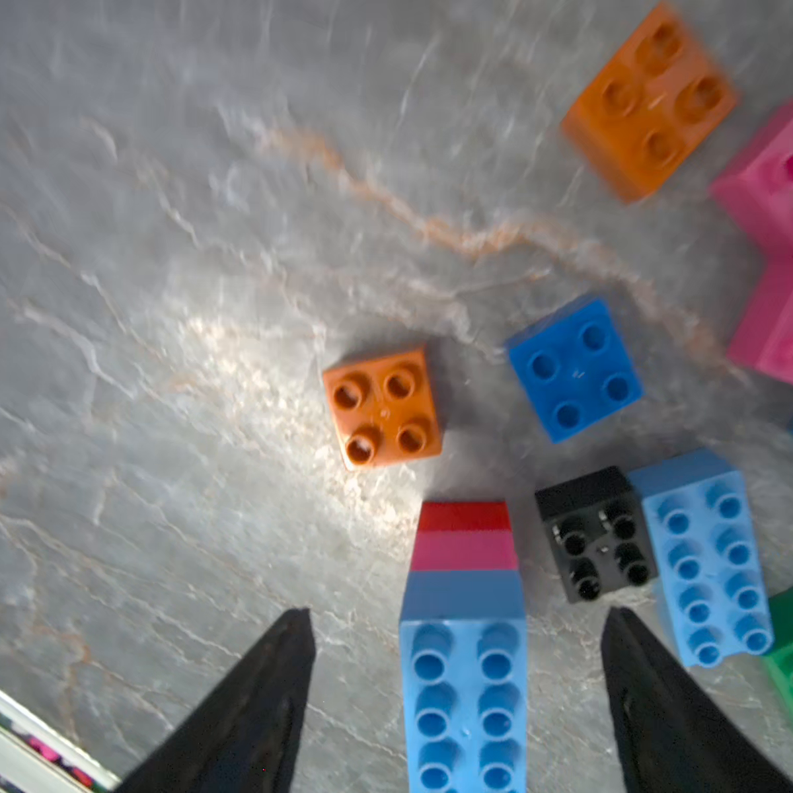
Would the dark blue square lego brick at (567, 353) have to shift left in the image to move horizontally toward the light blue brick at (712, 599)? No
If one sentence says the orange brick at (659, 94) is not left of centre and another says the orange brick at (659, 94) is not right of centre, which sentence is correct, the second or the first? The first
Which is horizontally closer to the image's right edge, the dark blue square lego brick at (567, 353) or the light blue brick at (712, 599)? The light blue brick
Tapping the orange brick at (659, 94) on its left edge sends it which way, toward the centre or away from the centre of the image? Away from the centre
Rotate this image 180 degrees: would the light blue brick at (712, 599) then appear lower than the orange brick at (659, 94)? No
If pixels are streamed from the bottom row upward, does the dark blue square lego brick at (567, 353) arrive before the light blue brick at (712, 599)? No
